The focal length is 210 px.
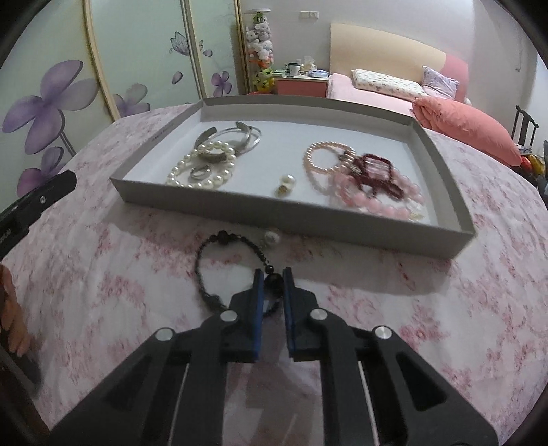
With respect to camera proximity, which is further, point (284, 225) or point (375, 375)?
point (284, 225)

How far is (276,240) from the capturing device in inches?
5.67

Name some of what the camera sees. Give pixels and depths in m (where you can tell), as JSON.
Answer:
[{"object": "silver bangle", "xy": [236, 137]}, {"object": "white pearl bracelet", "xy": [202, 170]}, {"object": "black bead bracelet", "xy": [219, 271]}, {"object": "loose pearl", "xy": [272, 237], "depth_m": 0.143}, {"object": "flowery pink counter", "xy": [103, 309], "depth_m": 0.116}, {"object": "grey tray", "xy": [445, 240], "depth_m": 0.110}]

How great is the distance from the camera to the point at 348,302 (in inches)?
4.64

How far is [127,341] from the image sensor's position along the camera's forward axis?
0.103 m

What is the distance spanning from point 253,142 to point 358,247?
17.1 cm

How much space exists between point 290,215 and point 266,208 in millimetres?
16

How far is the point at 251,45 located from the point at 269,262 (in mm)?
2168

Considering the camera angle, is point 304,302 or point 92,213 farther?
point 92,213

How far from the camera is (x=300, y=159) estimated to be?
8.23 inches

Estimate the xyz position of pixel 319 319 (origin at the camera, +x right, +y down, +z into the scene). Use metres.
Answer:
(0.017, 0.036, 0.071)

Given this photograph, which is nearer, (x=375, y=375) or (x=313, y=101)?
(x=375, y=375)

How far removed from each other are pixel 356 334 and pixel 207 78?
5.872 feet

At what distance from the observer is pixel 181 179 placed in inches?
7.99

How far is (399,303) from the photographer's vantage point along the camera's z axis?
0.112m

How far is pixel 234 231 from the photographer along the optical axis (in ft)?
0.516

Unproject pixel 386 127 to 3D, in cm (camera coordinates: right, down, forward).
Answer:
(15.9, -13.4, 24.0)

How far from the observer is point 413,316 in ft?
0.343
